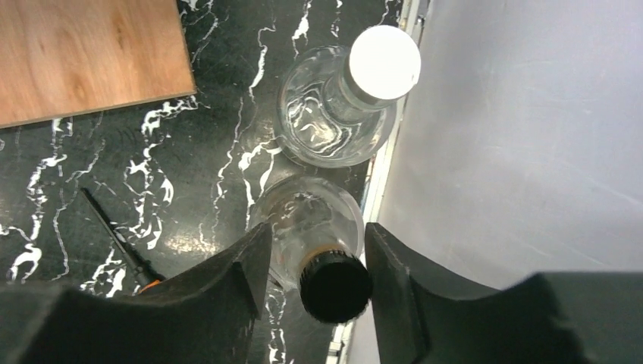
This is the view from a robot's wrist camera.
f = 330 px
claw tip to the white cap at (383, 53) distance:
82 millimetres
